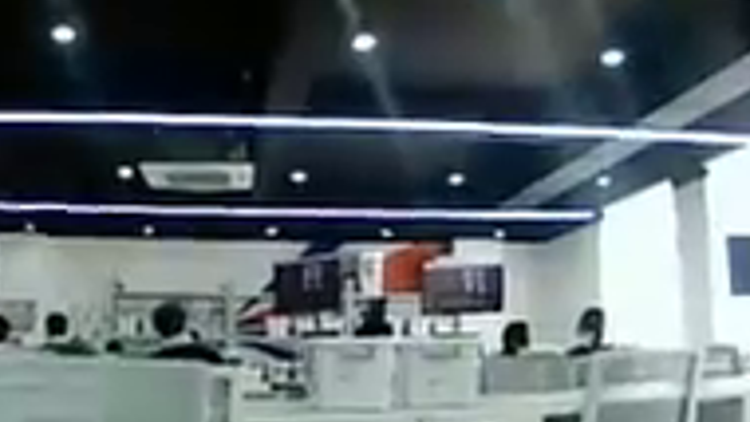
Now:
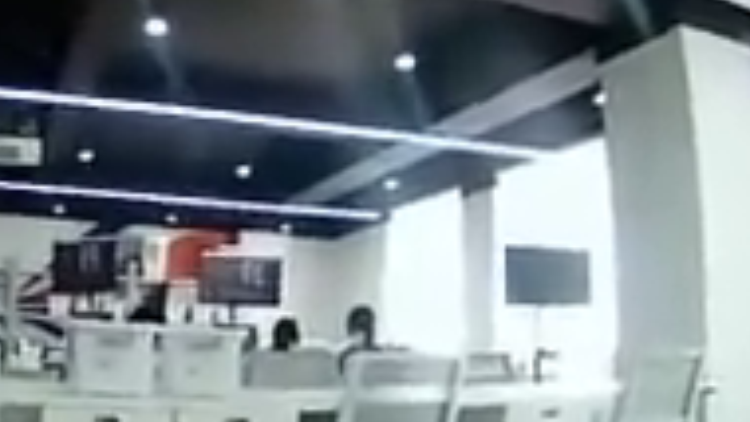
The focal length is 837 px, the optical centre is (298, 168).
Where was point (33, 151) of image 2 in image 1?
[244, 176]
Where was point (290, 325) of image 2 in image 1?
[520, 330]
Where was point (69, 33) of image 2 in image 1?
[271, 56]
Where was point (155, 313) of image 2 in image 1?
[382, 327]
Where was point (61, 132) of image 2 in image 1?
[271, 154]
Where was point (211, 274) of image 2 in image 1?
[432, 285]
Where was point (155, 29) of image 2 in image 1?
[363, 45]
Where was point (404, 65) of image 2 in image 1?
[610, 60]
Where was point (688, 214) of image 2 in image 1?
out of view
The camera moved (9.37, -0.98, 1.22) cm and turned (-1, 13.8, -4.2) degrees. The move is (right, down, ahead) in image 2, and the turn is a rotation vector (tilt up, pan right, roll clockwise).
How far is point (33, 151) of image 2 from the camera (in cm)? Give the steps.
Match in image 1: (244, 176)
Lens distortion: too large to triangulate
Depth by eye ≈ 541.3 cm
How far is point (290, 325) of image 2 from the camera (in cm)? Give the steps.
Match in image 1: (520, 330)
Lens distortion: too large to triangulate
Depth by eye ≈ 495.4 cm
